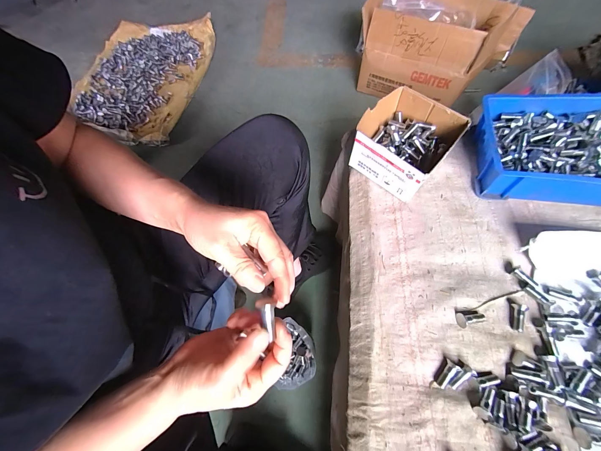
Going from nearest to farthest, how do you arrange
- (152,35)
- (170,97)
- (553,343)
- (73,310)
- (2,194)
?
(2,194) → (73,310) → (553,343) → (170,97) → (152,35)

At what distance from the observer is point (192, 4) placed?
1.44m

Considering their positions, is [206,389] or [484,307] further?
[484,307]

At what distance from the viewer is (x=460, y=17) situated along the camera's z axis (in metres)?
0.88

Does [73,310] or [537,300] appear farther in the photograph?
[537,300]

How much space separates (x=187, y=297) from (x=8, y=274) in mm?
272

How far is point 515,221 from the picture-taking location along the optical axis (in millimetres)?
430

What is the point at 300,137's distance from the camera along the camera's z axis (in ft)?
1.35

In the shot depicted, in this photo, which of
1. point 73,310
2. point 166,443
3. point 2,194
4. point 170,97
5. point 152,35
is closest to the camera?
point 2,194

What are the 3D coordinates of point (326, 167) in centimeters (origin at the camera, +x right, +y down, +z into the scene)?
(8.8, -19.5, 88.3)

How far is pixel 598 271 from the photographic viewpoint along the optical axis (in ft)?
1.29

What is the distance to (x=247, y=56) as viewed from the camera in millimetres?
1204

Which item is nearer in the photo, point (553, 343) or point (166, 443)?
point (166, 443)

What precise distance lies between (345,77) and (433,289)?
1007 mm

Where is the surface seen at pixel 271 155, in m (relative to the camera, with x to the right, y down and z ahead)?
(-0.042, -0.101, 0.384)

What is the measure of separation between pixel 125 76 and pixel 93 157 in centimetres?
117.4

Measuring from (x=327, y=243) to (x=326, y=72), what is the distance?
2.715ft

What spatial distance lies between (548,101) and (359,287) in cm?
44.4

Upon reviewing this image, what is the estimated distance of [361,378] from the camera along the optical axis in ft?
1.15

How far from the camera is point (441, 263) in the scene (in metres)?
0.41

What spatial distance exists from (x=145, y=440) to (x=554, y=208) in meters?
0.64

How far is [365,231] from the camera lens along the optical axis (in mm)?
434

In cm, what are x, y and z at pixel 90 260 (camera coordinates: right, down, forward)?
(-15.8, 2.6, 19.9)
